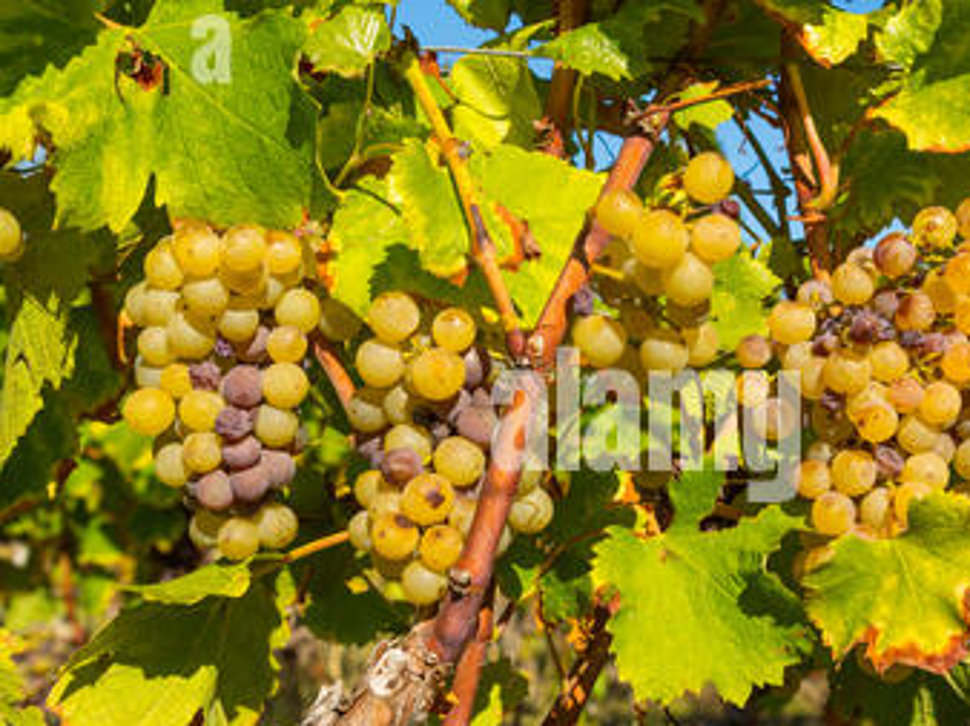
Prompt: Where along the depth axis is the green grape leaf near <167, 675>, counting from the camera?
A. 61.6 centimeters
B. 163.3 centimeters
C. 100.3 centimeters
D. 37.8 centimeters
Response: A

